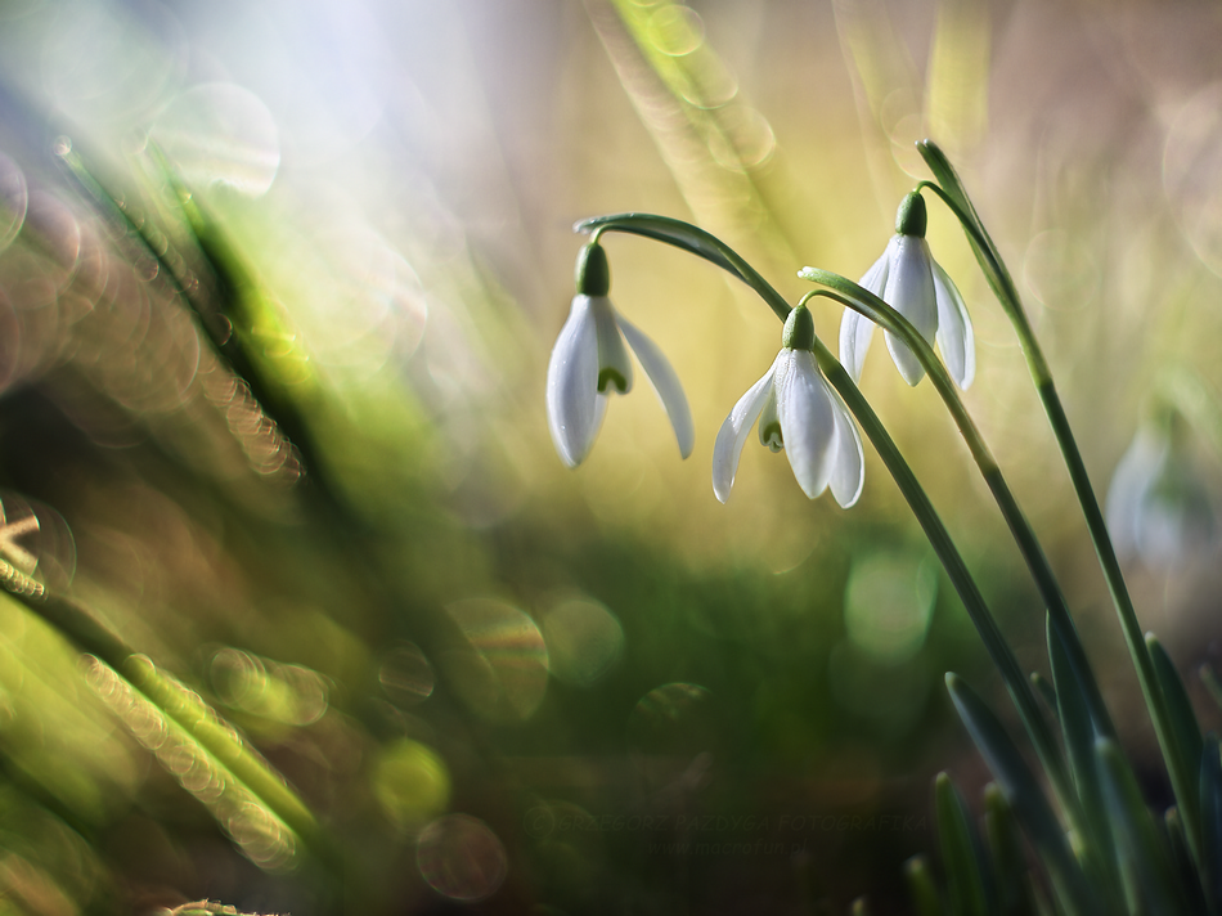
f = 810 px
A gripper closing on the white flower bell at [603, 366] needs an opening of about 1.5 centimetres.
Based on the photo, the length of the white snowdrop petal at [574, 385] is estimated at 2.1 centimetres.
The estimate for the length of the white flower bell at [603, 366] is 2.6 centimetres.
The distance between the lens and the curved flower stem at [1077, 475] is 9.2 centimetres.
